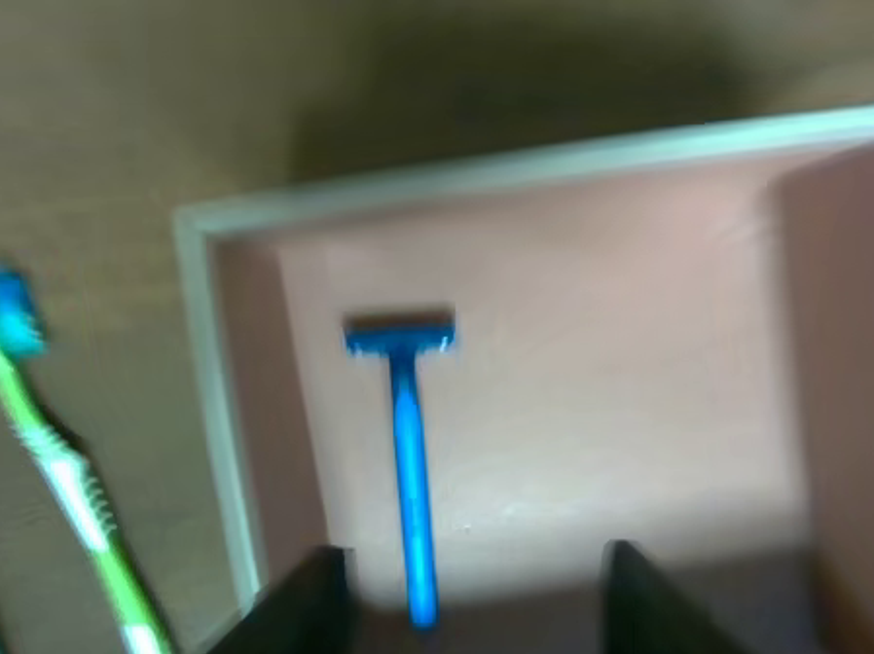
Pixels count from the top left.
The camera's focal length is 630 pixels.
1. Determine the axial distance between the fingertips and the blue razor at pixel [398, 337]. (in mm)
The blue razor at pixel [398, 337]: 145 mm.
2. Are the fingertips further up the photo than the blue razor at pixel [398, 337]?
No.
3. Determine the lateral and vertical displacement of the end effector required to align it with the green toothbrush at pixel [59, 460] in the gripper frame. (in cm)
You'd move 14.5 cm left and 6.4 cm down.
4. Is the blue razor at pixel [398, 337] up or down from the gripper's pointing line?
Go down.
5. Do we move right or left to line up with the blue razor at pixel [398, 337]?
The answer is left.
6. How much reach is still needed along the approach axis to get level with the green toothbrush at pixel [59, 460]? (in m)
Still 0.116 m.
